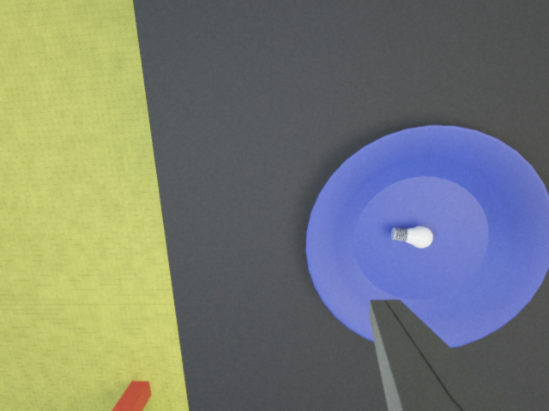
Input: What's the camera depth reading for the plate @ (462, 216)? Use cm. Number only.
Output: 36.7
Input: hey which is further back, the bulb @ (413, 235) or point (83, 198)
Output: point (83, 198)
Input: The bulb @ (413, 235) to the plate @ (462, 216), how far? Use cm. Number only.
Output: 6.0
Input: What depth would a depth sensor at the camera report for point (162, 378)? Use cm. Number only.
Output: 159.8
Input: Is it point (258, 185) or point (18, 205) that's farther from the camera?
Output: point (18, 205)
Input: distance camera point (101, 9)
Use cm. Number only.
Output: 123.9
Input: dist point (162, 378) to point (101, 9)? Use cm. Number only.
Output: 154.2
Input: Distance of point (505, 299) from the lens? Use cm. Number only.
Output: 37.0
